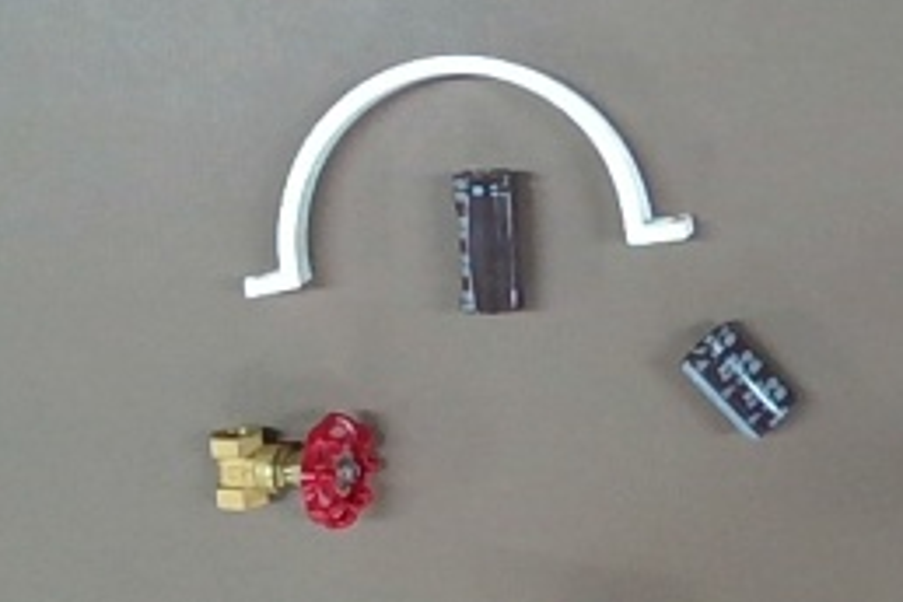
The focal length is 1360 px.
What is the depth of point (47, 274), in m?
0.632
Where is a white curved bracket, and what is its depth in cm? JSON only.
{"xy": [295, 222], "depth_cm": 59.8}
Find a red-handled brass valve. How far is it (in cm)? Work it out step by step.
Pixel: (334, 467)
Opposite edges: (222, 470), (376, 470)
Size in pixels = 376 - 222 = 154 px
Physical size ~ 7.1 cm
Distance = focal length * physical size / size in pixels = 1360 * 7.1 / 154 = 62.7 cm
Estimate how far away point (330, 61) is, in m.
0.605
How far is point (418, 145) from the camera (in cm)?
61.0
